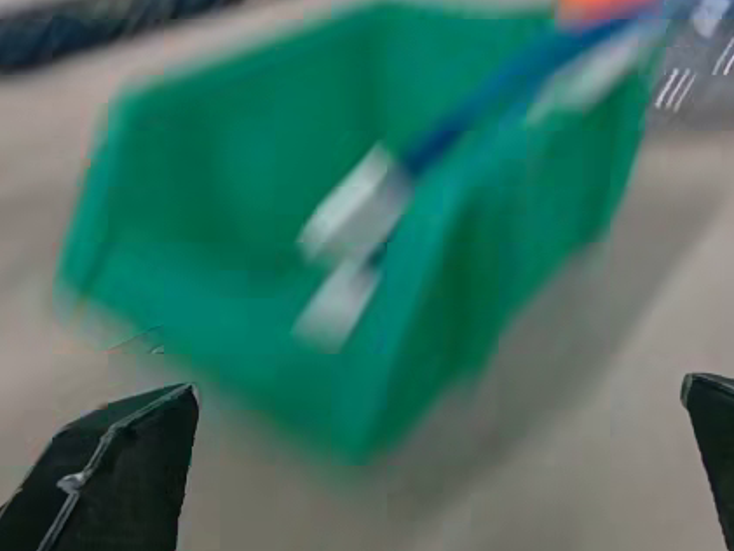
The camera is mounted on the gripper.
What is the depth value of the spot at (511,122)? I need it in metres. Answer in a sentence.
The spot at (511,122) is at a depth of 0.173 metres.
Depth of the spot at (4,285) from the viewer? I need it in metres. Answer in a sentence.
The distance from the camera to the spot at (4,285) is 0.284 metres.
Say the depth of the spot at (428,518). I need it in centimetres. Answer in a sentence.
In this image, the depth of the spot at (428,518) is roughly 17.1 centimetres.
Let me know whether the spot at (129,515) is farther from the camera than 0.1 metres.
No.
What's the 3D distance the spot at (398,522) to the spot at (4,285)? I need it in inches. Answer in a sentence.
Measured in 3D, the distance from the spot at (398,522) to the spot at (4,285) is 8.0 inches.
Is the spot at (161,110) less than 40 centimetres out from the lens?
Yes.
